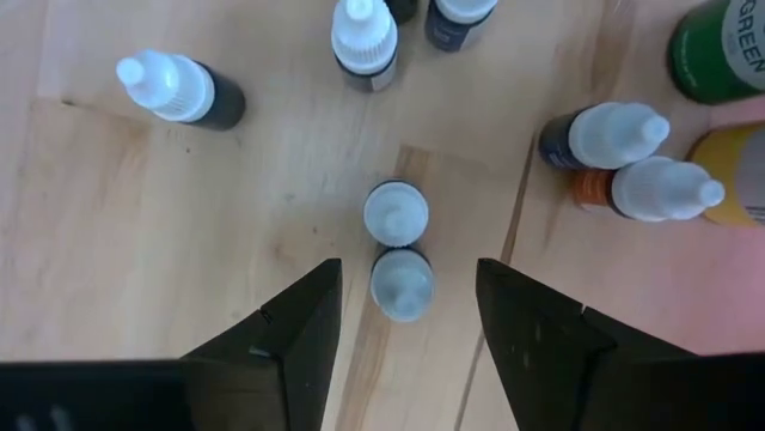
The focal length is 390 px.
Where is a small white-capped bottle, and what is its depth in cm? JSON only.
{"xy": [402, 281], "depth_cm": 10.0}
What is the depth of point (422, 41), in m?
0.132
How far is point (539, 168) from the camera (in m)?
0.135
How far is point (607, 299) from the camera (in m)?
0.139
